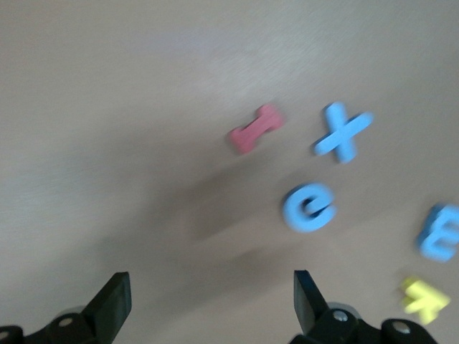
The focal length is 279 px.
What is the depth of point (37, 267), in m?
0.195
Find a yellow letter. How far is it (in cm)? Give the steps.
Position in the image: (423, 299)
Edges: (400, 286), (438, 313)
Size in pixels = √((438 - 400)² + (313 - 286)²) = 47 px
Actual size ≈ 3.4 cm
Depth = focal length × actual size / size in pixels = 279 × 3.4 / 47 = 20.2 cm
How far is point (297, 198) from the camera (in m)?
0.186
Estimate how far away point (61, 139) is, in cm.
17.7
